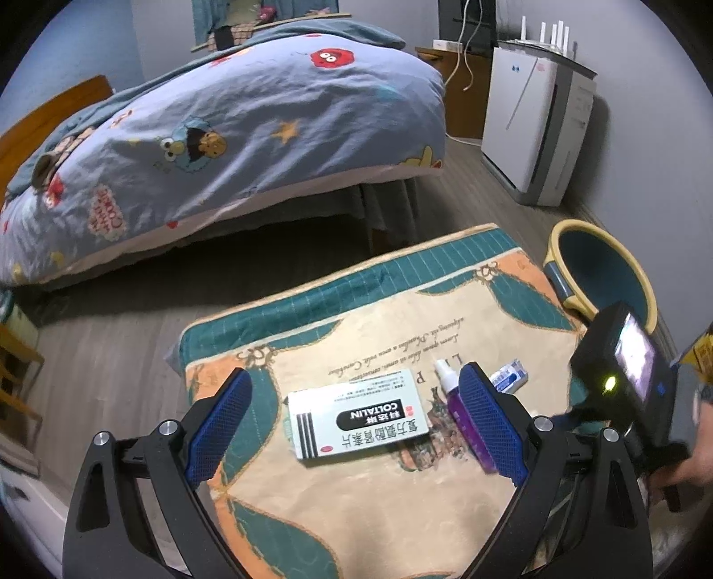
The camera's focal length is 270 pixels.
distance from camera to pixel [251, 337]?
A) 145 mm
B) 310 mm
B) 310 mm

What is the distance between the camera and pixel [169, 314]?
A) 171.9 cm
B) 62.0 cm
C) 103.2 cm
B) 62.0 cm

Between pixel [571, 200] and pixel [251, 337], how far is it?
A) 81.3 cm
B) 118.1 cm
B) 118.1 cm

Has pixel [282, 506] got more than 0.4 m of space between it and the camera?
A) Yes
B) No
B) No

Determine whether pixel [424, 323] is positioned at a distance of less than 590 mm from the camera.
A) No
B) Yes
B) Yes

